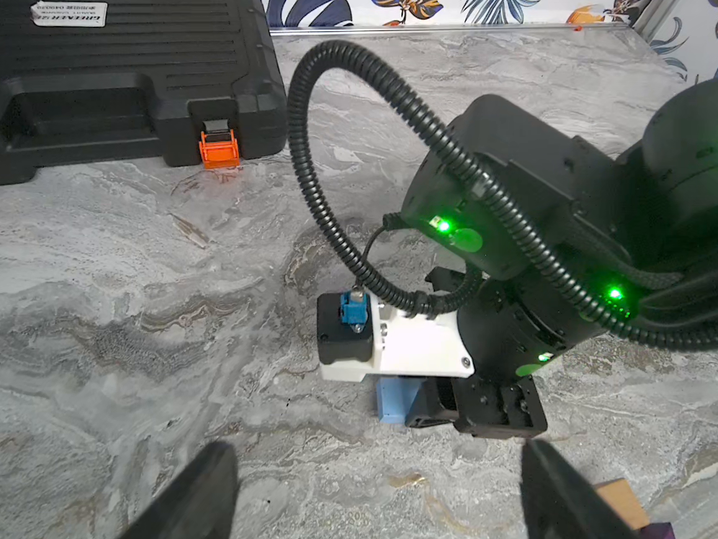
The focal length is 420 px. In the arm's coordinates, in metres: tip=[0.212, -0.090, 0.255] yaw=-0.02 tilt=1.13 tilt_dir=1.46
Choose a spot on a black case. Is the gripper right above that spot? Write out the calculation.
Black case: at (35, 95)
Going straight down, the gripper lands at: (315, 534)
Error right in the picture ≈ -0.282 m
Error up in the picture ≈ 0.297 m
Picture right, in the arm's axes = (cos(yaw), sin(yaw)) = (cos(-0.02), sin(-0.02)) = (1.000, -0.020)
Picture up, in the arm's axes = (-sin(yaw), cos(yaw)) = (0.020, 1.000)
Move = error right × picture right + error up × picture up = -0.282 × (1.000, -0.020) + 0.297 × (0.020, 1.000) = (-0.276, 0.303) m
New position = tip + move = (0.212, -0.090) + (-0.276, 0.303) = (-0.064, 0.213) m
Length of the move = √((-0.276)² + 0.303²) = 0.410 m
Lined up (within 0.02 m)? 0.410 ≥ 0.02, so no
